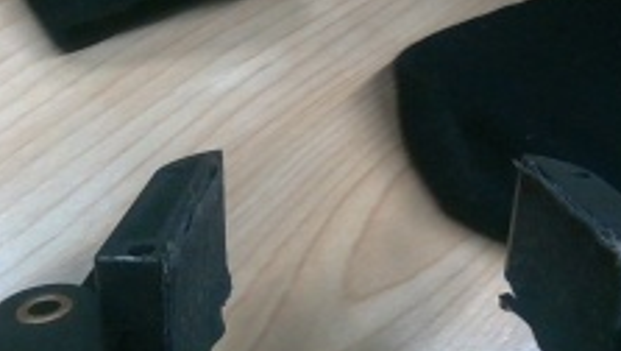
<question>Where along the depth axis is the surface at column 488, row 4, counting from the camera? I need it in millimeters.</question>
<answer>195 mm</answer>
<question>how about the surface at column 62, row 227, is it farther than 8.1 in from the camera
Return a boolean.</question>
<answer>False</answer>
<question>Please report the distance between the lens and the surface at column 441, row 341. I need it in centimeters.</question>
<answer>12.6 cm</answer>
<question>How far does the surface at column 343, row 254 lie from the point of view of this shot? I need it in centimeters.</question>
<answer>13.2 cm</answer>
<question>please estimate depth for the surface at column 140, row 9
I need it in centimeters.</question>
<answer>15.8 cm</answer>
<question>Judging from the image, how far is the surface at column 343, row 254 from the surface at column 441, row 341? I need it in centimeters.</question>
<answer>2.7 cm</answer>
